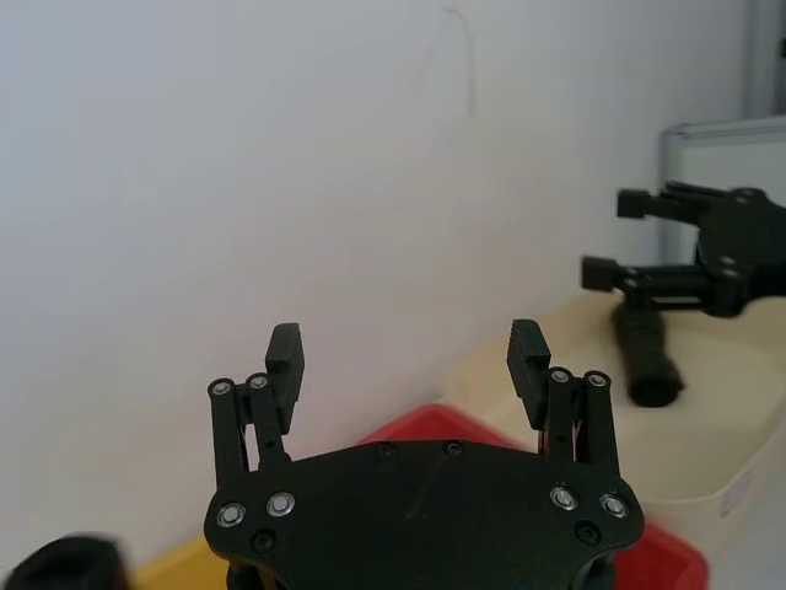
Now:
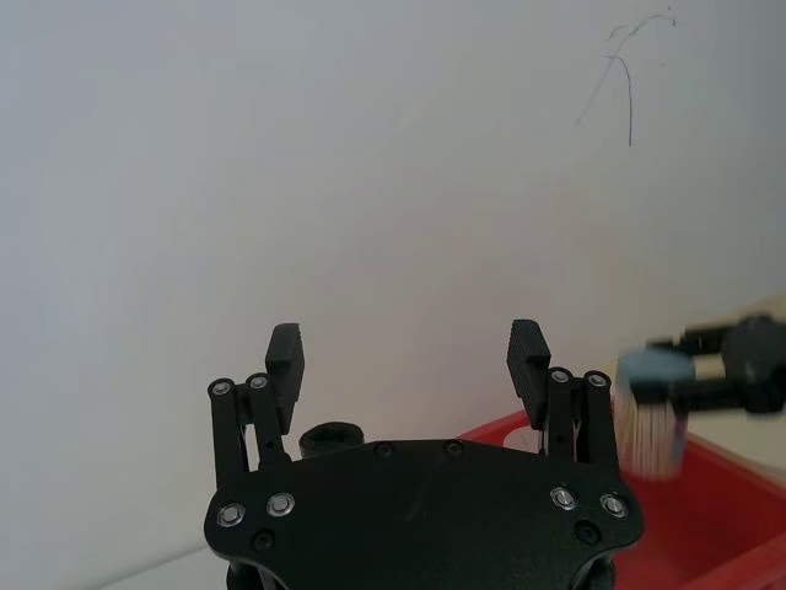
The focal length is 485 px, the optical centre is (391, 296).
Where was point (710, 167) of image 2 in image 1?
[552, 148]
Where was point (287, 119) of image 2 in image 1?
out of view
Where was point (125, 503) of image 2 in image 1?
out of view
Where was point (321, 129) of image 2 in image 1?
[50, 48]
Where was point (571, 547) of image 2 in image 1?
on the gripper
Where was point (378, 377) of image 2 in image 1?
[176, 408]
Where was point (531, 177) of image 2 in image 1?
[369, 146]
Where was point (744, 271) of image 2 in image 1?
[579, 255]
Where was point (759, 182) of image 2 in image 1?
[592, 166]
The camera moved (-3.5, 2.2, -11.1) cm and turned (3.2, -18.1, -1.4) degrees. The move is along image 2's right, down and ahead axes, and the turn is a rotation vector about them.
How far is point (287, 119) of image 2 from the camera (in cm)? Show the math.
Match in image 1: out of view, so can't triangulate
Estimated depth ~ 44.7 cm
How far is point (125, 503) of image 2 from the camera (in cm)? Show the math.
Match in image 1: out of view, so can't triangulate
Estimated depth ~ 46.4 cm
